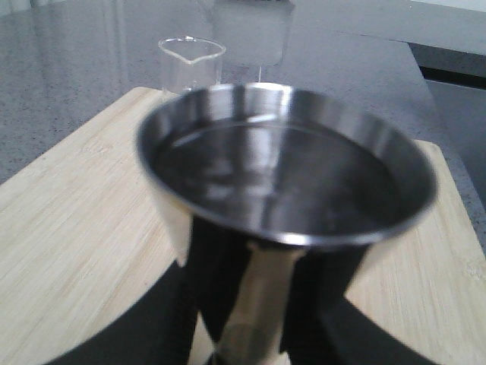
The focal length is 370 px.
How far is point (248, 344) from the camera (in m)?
0.087
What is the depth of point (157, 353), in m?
0.060
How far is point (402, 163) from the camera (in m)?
0.092
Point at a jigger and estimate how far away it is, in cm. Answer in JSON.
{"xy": [277, 180], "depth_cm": 11.0}
